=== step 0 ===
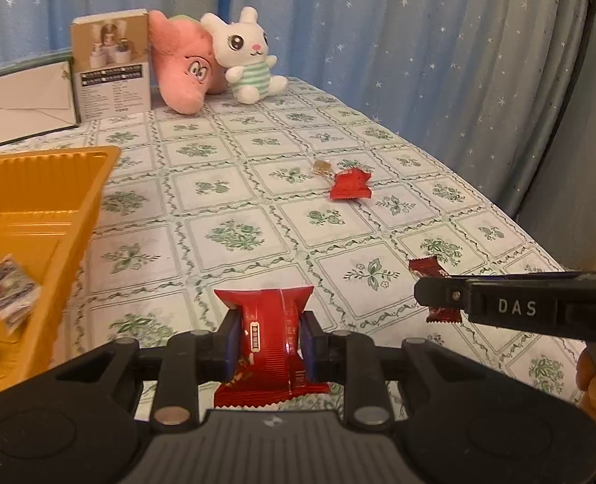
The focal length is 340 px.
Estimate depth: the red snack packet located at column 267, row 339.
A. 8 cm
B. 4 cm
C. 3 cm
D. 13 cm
D
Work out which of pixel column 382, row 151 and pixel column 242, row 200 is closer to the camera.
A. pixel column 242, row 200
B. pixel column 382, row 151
A
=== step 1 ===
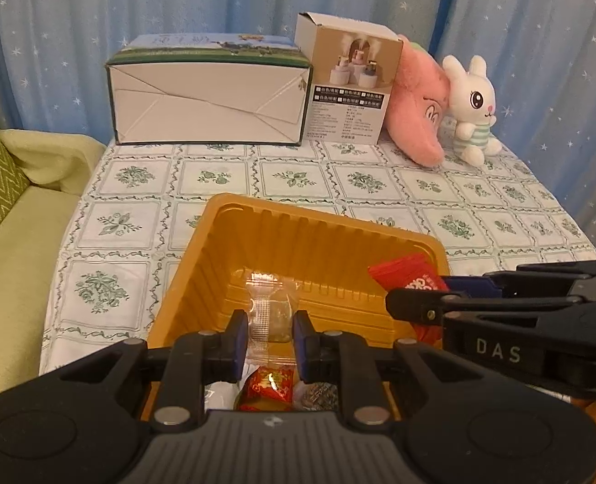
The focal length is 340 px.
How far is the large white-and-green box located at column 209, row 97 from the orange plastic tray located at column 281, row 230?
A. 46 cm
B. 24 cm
B
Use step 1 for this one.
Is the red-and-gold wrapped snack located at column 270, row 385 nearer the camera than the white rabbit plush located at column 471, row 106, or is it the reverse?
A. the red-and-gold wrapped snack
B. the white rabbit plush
A
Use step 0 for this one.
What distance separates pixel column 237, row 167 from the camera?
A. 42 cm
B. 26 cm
A
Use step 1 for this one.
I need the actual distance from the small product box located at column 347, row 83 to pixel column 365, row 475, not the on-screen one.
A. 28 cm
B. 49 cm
B
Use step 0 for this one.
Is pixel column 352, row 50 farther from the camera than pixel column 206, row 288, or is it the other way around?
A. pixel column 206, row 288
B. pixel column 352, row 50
B
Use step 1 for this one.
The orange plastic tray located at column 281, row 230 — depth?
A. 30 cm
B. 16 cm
A
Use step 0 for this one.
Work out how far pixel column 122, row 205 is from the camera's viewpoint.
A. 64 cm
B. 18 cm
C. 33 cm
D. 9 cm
C
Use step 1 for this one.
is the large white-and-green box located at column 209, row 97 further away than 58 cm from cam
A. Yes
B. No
B
